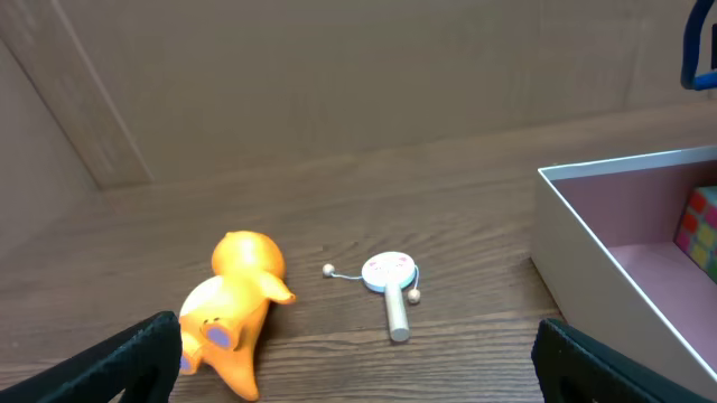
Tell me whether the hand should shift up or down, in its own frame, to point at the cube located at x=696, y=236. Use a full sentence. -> For pointing at the cube located at x=696, y=236, the required vertical shift in the end effector's frame is down.
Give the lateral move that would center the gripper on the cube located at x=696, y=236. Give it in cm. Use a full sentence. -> The side-to-side move that centers the gripper on the cube located at x=696, y=236 is 27.0 cm right.
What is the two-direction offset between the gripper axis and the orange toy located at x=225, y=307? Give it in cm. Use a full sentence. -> To line the gripper up with the orange toy located at x=225, y=307 in its own frame, it should move 9.2 cm left and 10.1 cm down.
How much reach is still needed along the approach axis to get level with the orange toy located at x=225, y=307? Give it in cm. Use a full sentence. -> The fingertips would come level with the orange toy located at x=225, y=307 after a forward move of 12.0 cm.
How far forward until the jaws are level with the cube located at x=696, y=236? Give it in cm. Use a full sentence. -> Along the tool axis, the cube located at x=696, y=236 sits beyond the tool tip by 17.8 cm.
